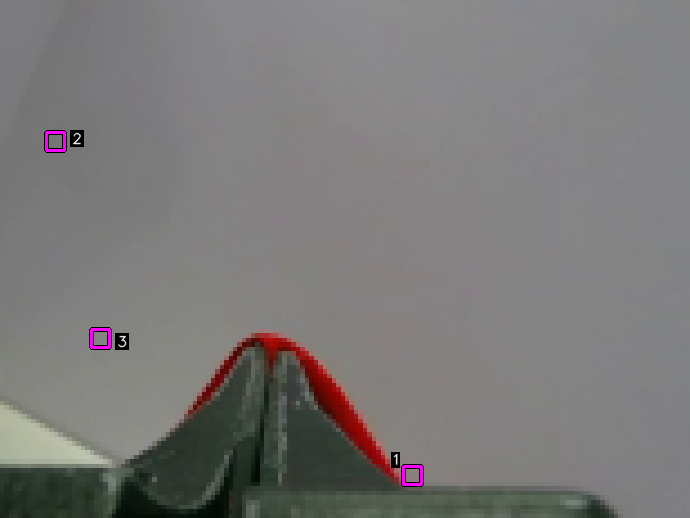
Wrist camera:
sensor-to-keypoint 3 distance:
0.863 m
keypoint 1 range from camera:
0.948 m
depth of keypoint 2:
0.775 m
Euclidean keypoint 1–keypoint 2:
0.687 m
